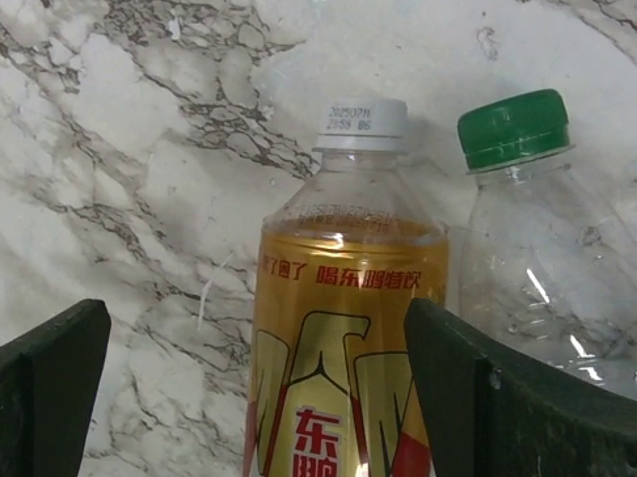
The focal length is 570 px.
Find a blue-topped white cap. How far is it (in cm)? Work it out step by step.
Position in the image: (366, 119)
Edge pixels: (322, 122), (406, 125)
Apparent span = √((406 - 322)² + (125 - 122)²) = 84 px
Real span ≈ 2.7 cm
Distance from the camera = focal length × real span / apparent span = 570 × 2.7 / 84 = 18.3 cm
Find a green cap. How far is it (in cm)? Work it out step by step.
Position in the image: (513, 130)
Edge pixels: (506, 98), (522, 160)
Apparent span = √((522 - 506)² + (160 - 98)²) = 64 px
Real span ≈ 1.9 cm
Distance from the camera = focal length × real span / apparent span = 570 × 1.9 / 64 = 16.9 cm
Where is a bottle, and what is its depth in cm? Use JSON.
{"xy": [354, 244], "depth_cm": 17.1}
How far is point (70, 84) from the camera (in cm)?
26.5
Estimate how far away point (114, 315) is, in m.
0.277
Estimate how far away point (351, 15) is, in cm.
22.0
